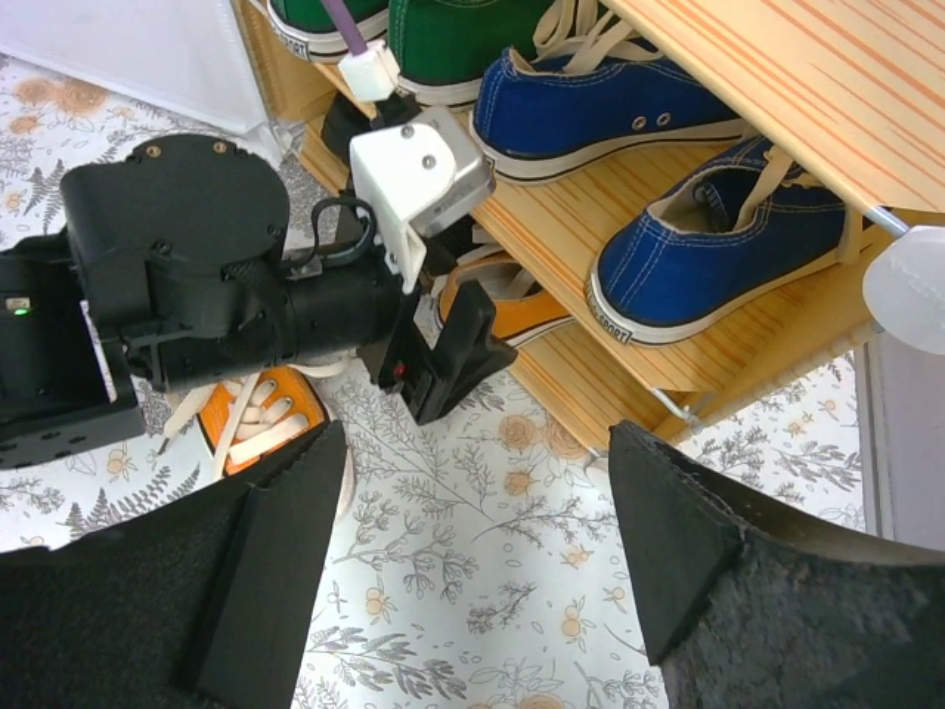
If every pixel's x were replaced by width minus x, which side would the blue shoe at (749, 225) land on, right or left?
left

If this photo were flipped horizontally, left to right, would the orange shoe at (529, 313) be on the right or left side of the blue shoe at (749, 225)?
right

